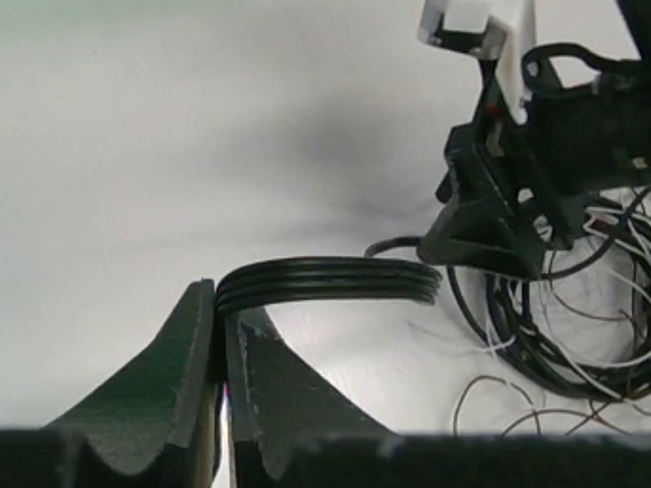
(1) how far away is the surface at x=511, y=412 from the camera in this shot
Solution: ~55.0 cm
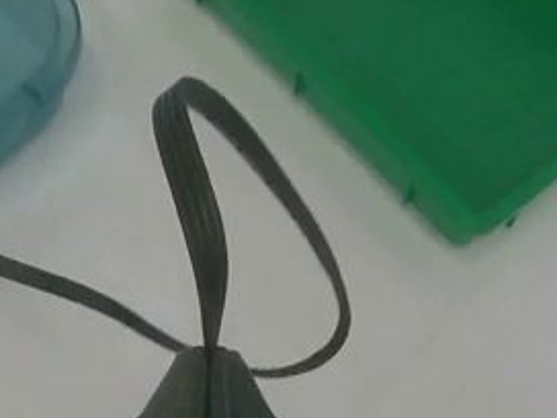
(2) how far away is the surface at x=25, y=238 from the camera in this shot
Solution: ~57.7 cm
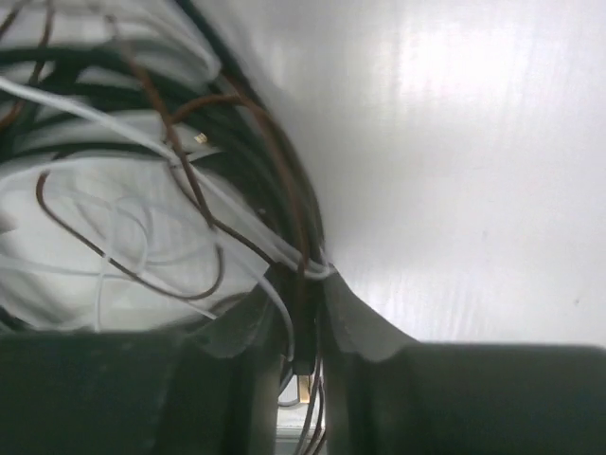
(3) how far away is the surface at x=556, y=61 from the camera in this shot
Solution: ~11.8 cm
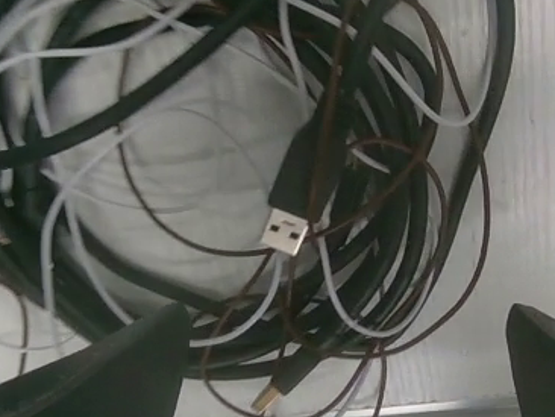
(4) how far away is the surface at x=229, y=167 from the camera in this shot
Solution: ~20.9 cm
